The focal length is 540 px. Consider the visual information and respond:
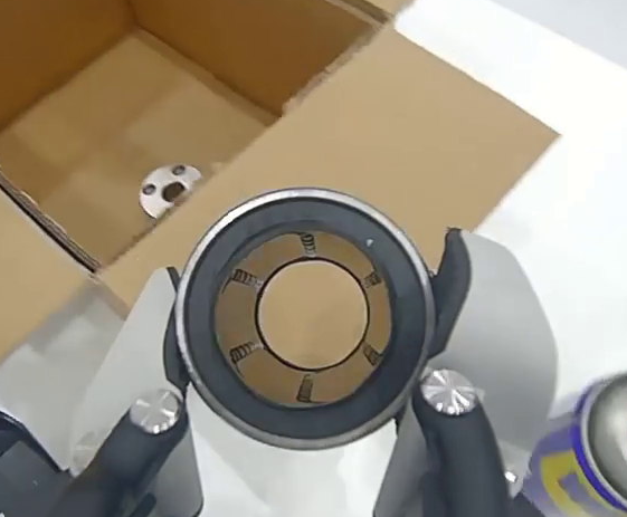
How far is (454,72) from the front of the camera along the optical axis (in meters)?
0.313

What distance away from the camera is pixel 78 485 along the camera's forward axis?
0.244 ft

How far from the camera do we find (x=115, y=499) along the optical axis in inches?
2.88

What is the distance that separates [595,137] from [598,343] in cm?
19.9

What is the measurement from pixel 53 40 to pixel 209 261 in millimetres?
481

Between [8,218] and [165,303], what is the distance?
219mm

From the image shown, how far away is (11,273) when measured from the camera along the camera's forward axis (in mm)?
261

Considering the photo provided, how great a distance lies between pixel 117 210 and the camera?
18.03 inches

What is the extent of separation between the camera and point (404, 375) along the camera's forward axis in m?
0.101

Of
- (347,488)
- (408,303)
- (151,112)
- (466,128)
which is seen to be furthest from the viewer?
(151,112)

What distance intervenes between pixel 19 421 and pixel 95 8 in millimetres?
380

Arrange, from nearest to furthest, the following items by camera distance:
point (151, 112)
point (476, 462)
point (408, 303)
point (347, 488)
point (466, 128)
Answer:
point (476, 462) < point (408, 303) < point (466, 128) < point (347, 488) < point (151, 112)

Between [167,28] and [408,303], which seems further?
[167,28]

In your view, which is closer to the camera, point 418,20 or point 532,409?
point 532,409

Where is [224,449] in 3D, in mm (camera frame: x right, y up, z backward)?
(-67, -140, -379)

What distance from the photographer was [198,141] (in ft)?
1.603

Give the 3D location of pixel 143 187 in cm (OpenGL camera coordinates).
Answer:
(-14.4, 5.8, -43.8)

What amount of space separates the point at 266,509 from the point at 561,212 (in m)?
0.338

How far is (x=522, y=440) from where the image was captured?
0.086 m

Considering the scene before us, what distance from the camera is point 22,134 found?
49.1 centimetres

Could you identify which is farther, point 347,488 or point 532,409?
point 347,488

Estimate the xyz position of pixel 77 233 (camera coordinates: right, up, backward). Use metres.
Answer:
(-0.206, 0.020, -0.449)

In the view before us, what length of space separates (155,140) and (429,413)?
45.9cm
